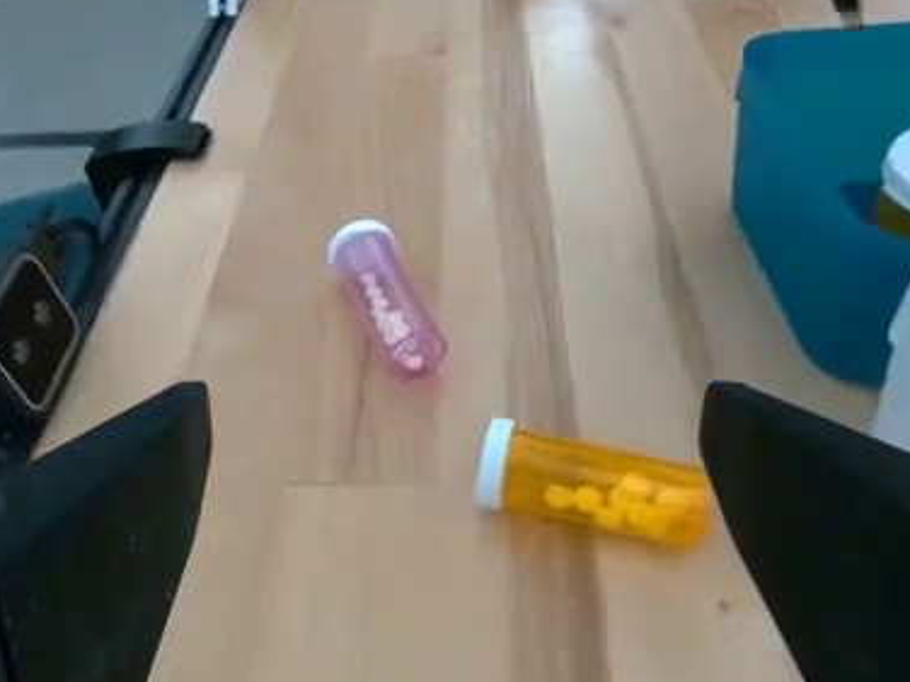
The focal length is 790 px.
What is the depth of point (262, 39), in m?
0.486
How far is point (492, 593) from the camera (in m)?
0.217
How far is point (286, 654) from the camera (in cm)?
21.0
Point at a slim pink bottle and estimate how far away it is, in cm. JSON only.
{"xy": [361, 247], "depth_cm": 29.5}
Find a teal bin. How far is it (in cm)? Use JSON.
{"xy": [841, 88], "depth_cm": 30.3}
